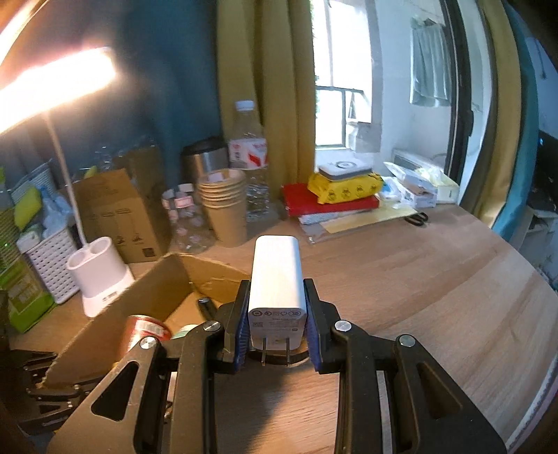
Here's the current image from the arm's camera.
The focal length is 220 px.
the white plug charger at (277, 279) to the open cardboard box at (115, 307) dist = 186 mm.
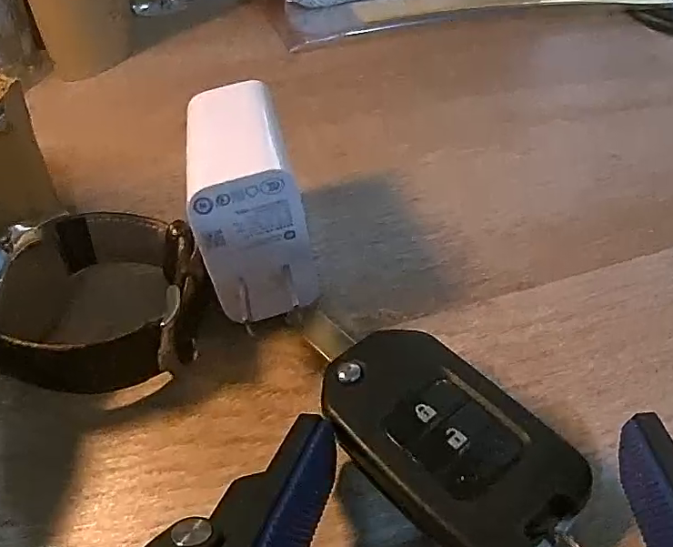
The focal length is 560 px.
the black car key fob at (457, 451) to the dark watch at (75, 307) dist = 132 mm.
